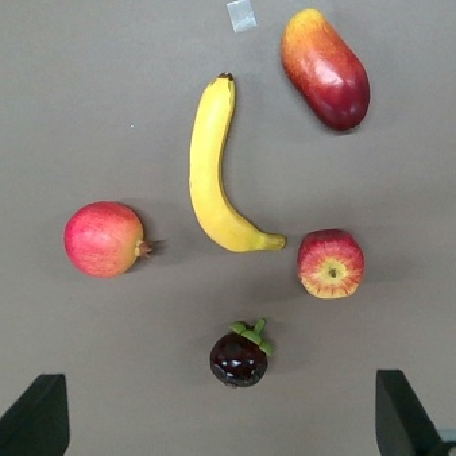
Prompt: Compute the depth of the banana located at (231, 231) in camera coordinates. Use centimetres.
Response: 53.3 centimetres.

